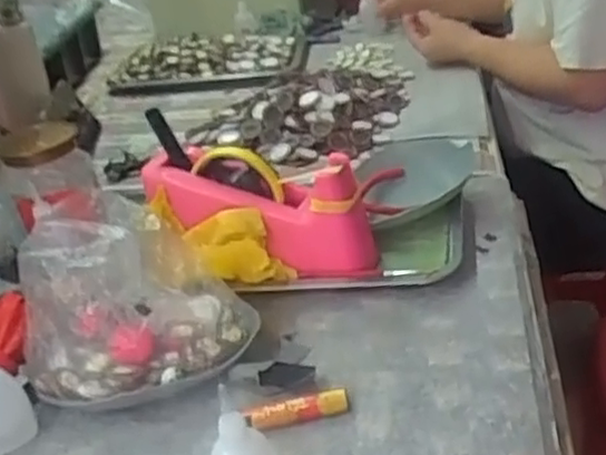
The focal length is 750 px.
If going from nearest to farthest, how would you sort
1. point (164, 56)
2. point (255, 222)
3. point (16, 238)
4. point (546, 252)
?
point (255, 222) < point (16, 238) < point (546, 252) < point (164, 56)

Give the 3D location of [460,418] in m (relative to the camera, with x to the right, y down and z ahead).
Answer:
(0.108, 0.131, 0.499)

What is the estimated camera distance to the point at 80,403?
54.3 cm

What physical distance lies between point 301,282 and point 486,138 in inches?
14.86

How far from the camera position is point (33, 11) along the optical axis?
54.76 inches

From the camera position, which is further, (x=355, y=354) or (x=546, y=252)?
(x=546, y=252)

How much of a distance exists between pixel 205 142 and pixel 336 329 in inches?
16.52

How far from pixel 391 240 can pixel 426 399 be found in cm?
22.7

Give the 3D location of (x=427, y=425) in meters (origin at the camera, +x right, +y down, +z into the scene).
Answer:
(0.084, 0.135, 0.499)

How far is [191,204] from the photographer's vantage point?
2.174 feet

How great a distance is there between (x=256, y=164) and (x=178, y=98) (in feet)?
1.738

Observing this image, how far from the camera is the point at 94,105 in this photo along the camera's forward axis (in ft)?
4.016

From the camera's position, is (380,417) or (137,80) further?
(137,80)

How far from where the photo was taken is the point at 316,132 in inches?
36.39

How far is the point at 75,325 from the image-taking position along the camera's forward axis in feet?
1.795

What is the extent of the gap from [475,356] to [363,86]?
576mm

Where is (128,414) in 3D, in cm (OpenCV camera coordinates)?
(-12.3, 13.5, 55.8)

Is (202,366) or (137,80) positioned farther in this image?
(137,80)

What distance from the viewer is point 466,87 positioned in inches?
40.56

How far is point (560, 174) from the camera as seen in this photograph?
1075mm

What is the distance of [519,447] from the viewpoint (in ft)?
1.532

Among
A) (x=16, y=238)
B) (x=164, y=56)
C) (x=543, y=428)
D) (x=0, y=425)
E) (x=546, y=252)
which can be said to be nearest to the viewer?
(x=543, y=428)

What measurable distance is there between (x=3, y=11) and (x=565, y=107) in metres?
0.719
